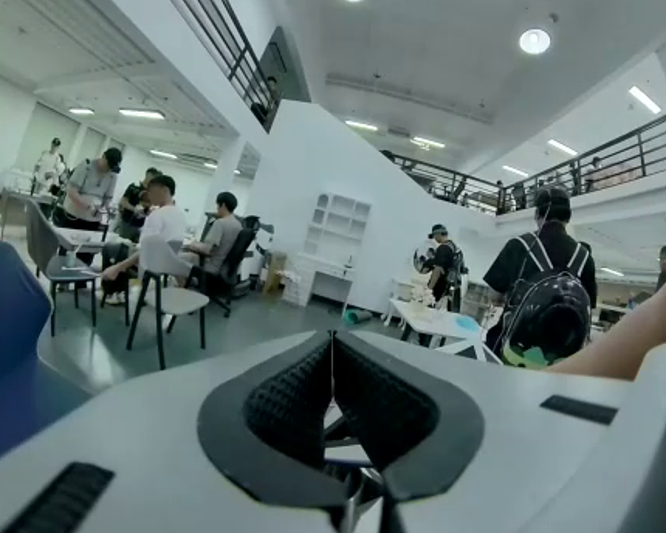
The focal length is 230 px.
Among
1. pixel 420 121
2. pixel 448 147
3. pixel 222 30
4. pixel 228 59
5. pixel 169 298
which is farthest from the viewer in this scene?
pixel 448 147

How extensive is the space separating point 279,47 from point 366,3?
2676mm

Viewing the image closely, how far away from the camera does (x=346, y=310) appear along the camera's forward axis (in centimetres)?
417.9

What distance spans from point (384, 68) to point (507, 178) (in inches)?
264.80

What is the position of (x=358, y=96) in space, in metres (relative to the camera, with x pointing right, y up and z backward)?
(0.868, 5.528, -6.398)

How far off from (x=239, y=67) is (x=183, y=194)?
5.951 metres

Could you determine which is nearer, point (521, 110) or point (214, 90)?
point (214, 90)

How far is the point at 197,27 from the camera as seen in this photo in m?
1.706

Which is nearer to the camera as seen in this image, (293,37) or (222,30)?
(222,30)

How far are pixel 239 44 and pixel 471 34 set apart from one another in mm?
4762

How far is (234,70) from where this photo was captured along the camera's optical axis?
268.7 cm

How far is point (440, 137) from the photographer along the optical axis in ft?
24.028

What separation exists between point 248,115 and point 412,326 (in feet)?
12.947

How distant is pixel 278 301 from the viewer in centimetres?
382.9

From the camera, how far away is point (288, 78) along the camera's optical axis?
18.921 feet

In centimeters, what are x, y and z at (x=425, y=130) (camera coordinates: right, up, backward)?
(341.4, 482.1, -725.6)

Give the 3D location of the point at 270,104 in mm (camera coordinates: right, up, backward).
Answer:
(-1446, 3611, -4386)

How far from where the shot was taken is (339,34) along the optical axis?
403.6cm

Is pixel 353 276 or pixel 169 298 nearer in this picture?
pixel 169 298

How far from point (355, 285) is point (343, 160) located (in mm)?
2424

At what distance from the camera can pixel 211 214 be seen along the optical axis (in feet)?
9.795

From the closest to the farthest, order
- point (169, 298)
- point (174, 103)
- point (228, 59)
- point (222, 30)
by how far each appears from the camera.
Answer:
point (169, 298) → point (222, 30) → point (228, 59) → point (174, 103)

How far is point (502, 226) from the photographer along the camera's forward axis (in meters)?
5.469
